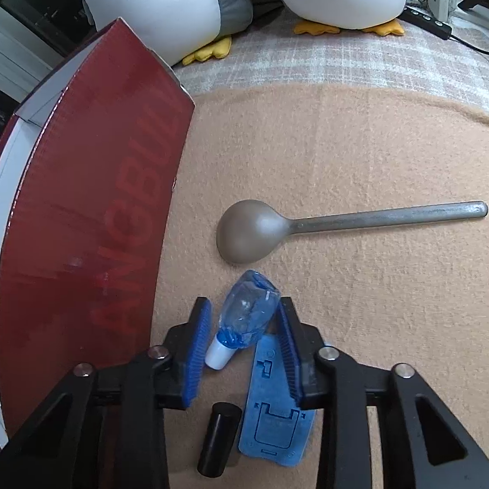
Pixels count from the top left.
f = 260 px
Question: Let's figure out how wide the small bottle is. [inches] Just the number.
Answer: 0.9

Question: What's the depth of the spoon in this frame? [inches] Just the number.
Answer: 5.5

